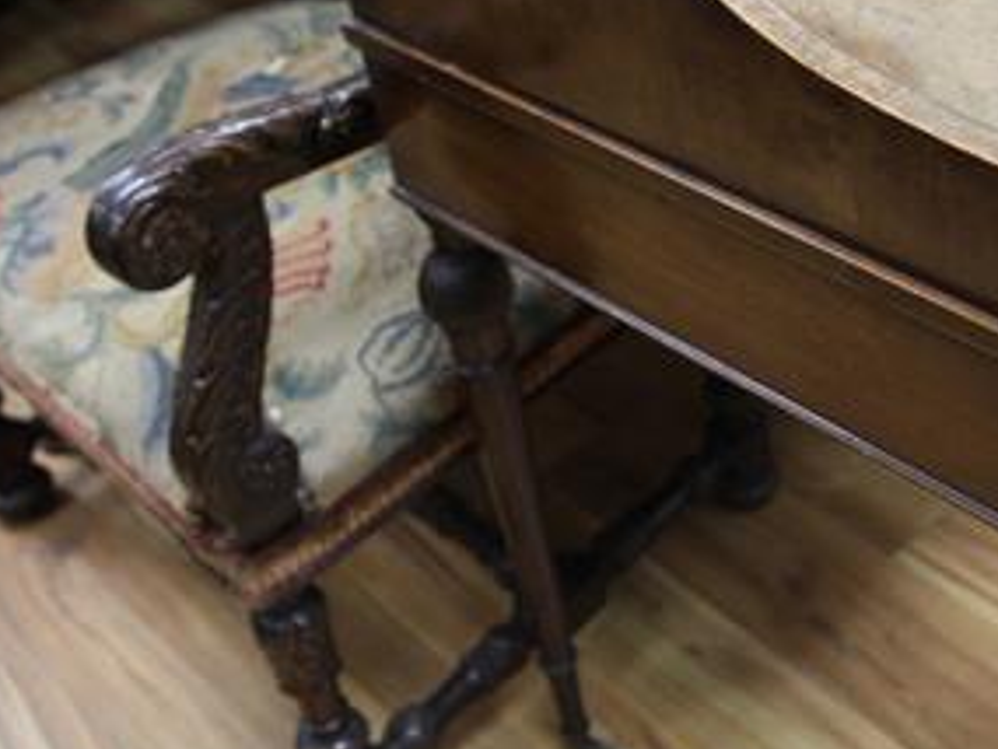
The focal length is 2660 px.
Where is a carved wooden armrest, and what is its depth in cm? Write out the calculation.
Pixel: (229, 288)
Edges: (215, 530), (232, 117)
Span in pixels = sqrt((232 - 215)^2 + (530 - 117)^2) = 413 px
True span ≈ 26.9 cm
Distance from the camera = focal length * true span / span in pixels = 2660 * 26.9 / 413 = 173.3 cm
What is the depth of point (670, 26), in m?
1.485
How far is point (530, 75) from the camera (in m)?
1.613
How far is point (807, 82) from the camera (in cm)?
142.7
